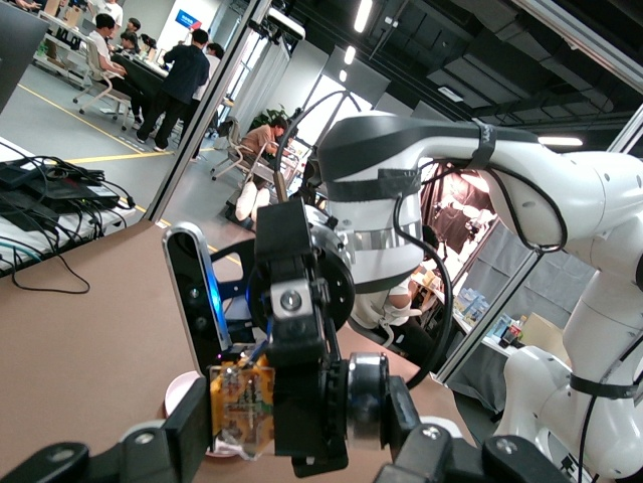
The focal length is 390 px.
Looking through the camera, the spot at (359,176) is about 404 millimetres away.
Between the spot at (543,179) and the spot at (320,308), the greater distance from the camera belongs to the spot at (543,179).
The spot at (185,246) has a depth from the camera of 187 millimetres.
The spot at (346,366) has a depth from the camera of 148 millimetres.
In this image, the depth of the spot at (327,364) is roughly 150 millimetres.
Between the spot at (320,308) and the spot at (185,246), the distance is 75 millimetres.
